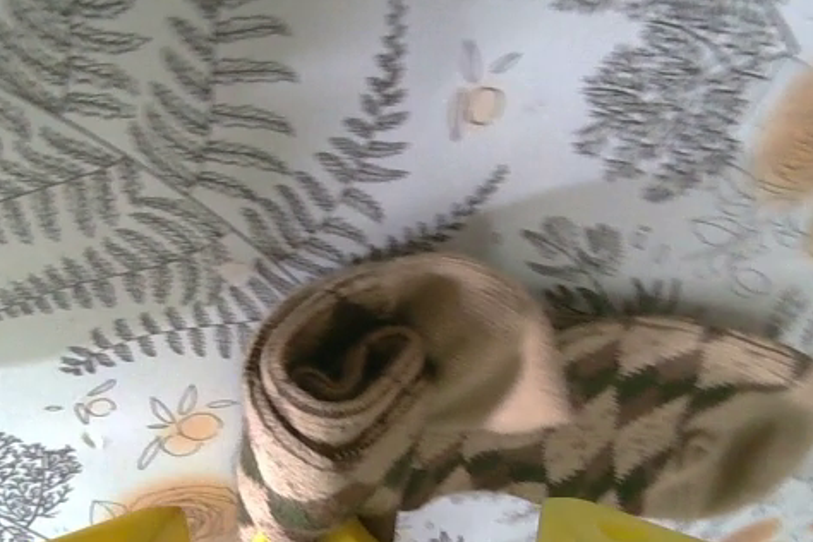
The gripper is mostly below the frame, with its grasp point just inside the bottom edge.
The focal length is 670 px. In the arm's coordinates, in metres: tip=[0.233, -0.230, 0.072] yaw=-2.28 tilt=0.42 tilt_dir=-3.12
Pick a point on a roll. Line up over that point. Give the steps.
Roll: pixel (355, 369)
Spot straight below the gripper: (275, 264)
Offset right in the picture ~ 0.011 m
Offset up in the picture ~ -0.018 m
Picture right, in the arm's axes = (cos(yaw), sin(yaw)) = (cos(-2.28), sin(-2.28)) = (-0.651, -0.759)
Picture up, in the arm's axes = (-sin(yaw), cos(yaw)) = (0.759, -0.651)
Move = offset right * picture right + offset up * picture up = 0.011 * (-0.651, -0.759) + (-0.018) * (0.759, -0.651) = (-0.021, 0.003) m
New position = tip + move = (0.233, -0.230) + (-0.021, 0.003) = (0.212, -0.227) m
Length of the move = sqrt((-0.021)**2 + 0.003**2) = 0.021 m
Already lined up (within 0.02 m)? 0.021 >= 0.02, so no
